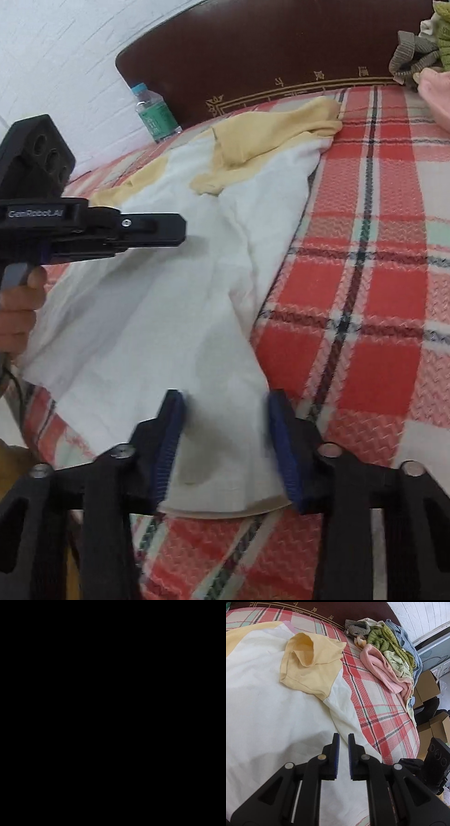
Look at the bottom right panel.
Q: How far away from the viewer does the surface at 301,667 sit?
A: About 0.140 m.
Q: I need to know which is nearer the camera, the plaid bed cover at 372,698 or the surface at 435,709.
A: Pretty sure it's the plaid bed cover at 372,698.
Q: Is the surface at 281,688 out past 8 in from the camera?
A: nope
